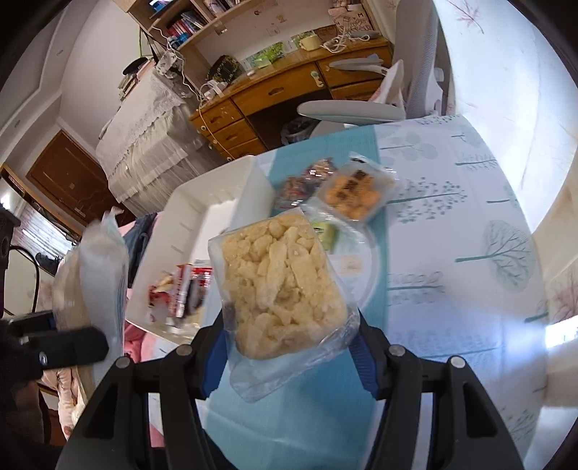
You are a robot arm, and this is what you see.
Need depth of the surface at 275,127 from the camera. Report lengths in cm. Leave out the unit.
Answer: 133.4
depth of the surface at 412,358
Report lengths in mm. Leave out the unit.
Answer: 66
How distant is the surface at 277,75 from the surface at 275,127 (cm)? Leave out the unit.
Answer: 52.8
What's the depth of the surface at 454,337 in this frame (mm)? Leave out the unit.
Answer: 175
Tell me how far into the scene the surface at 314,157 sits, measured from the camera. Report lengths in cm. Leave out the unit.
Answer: 41.5
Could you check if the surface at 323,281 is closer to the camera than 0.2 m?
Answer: yes
